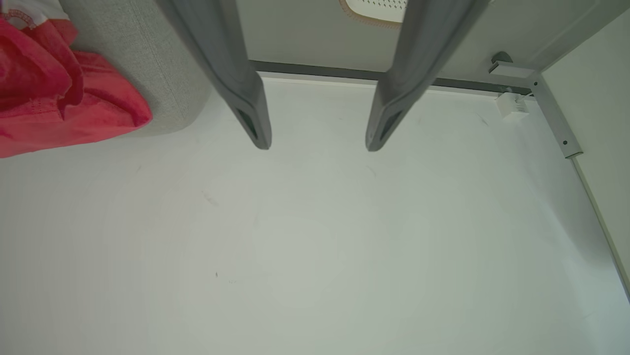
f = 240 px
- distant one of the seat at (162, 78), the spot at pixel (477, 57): the spot at pixel (477, 57)
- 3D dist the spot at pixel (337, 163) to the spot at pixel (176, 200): 40.4 cm
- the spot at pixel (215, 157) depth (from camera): 59.5 cm
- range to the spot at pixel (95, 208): 49.2 cm
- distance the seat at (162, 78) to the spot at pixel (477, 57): 93.6 cm
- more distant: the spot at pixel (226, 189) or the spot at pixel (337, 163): the spot at pixel (337, 163)
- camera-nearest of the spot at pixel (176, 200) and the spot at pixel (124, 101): the spot at pixel (124, 101)
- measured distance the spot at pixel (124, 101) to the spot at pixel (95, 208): 33.3 cm
